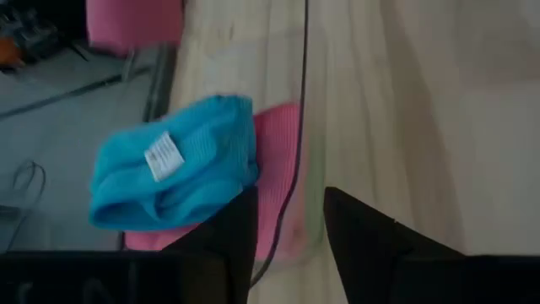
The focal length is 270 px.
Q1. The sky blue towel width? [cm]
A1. Around 6.4 cm.

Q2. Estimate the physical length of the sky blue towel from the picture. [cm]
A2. Around 10.1 cm.

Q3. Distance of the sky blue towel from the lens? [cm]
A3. Around 15.5 cm.

